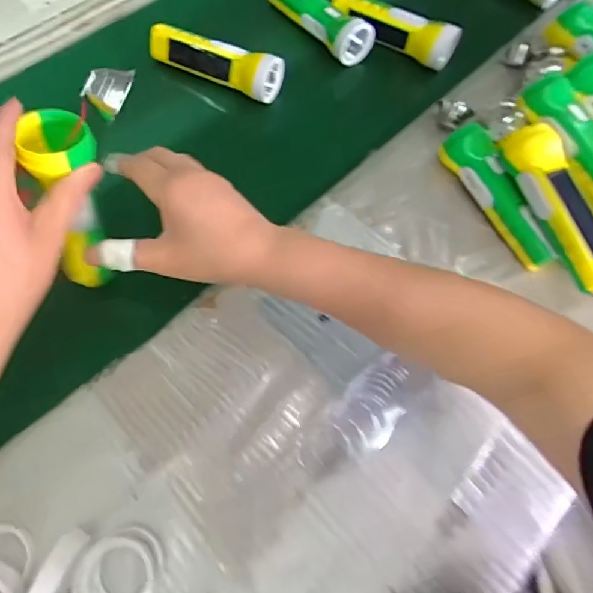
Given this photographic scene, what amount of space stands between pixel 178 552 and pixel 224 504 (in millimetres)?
46

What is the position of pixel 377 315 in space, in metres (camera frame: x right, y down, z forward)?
(0.055, 0.012, 0.325)

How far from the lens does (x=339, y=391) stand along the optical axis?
41.0 centimetres

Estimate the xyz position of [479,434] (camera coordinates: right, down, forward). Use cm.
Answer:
(15.3, 11.5, 41.3)

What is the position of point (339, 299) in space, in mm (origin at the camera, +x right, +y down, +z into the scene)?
(29, 1, 325)

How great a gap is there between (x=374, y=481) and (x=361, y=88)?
1.566 ft

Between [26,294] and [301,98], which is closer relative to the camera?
[26,294]

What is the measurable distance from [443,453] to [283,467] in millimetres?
135

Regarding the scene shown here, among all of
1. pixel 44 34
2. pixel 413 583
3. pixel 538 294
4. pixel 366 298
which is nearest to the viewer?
pixel 366 298

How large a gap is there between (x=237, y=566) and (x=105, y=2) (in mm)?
686

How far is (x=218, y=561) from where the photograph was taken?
14.07 inches

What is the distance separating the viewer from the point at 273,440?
0.387 meters

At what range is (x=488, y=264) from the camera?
490mm

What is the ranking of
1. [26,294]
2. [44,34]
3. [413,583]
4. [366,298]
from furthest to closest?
[44,34], [413,583], [366,298], [26,294]

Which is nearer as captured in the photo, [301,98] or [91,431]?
[91,431]

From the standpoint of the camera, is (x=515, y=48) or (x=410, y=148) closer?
(x=410, y=148)

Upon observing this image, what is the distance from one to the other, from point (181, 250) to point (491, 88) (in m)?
0.455

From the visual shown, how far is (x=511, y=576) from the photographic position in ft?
1.237

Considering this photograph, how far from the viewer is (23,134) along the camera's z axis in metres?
0.313

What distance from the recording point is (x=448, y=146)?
496 millimetres

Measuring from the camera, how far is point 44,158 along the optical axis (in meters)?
0.285

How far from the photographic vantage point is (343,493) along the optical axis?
1.266 feet

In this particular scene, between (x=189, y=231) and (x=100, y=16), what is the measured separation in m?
0.467
